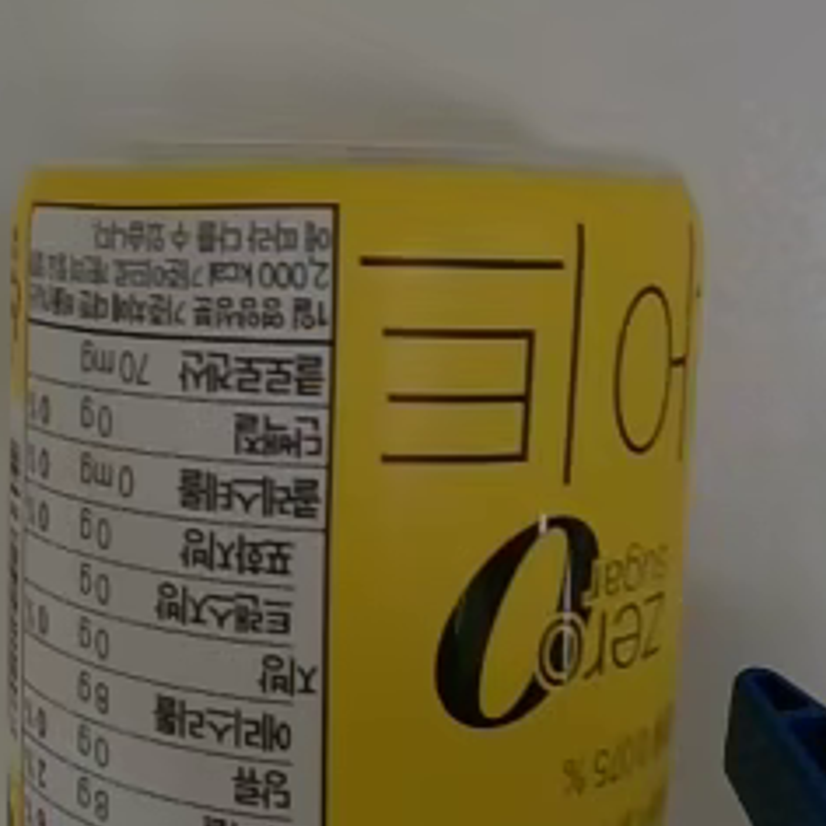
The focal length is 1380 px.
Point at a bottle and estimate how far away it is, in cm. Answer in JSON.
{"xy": [337, 782], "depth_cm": 10.6}
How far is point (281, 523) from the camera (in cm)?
10.5
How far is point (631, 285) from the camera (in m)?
0.109
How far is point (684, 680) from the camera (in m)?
0.154
